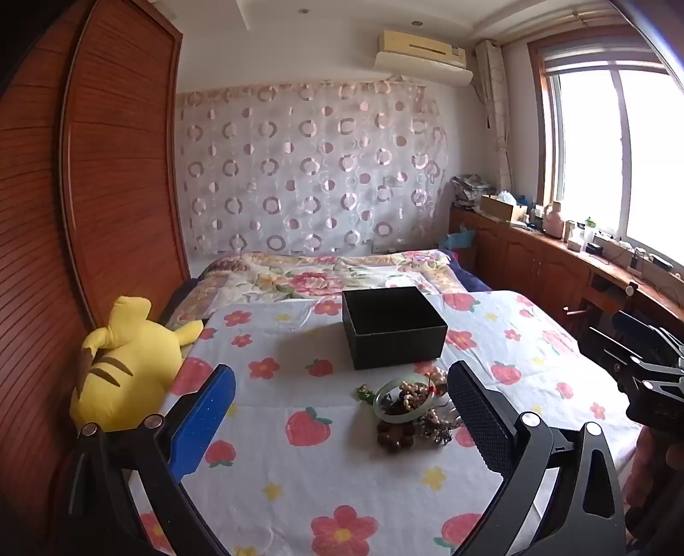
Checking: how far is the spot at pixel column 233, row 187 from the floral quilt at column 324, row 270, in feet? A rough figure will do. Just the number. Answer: 4
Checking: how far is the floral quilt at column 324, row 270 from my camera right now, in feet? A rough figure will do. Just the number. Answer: 5
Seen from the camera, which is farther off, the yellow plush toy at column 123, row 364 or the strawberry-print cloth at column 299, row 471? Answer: yellow plush toy
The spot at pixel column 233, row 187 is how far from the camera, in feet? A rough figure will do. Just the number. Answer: 6
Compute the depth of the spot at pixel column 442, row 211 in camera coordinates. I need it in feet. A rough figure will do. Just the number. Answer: 7
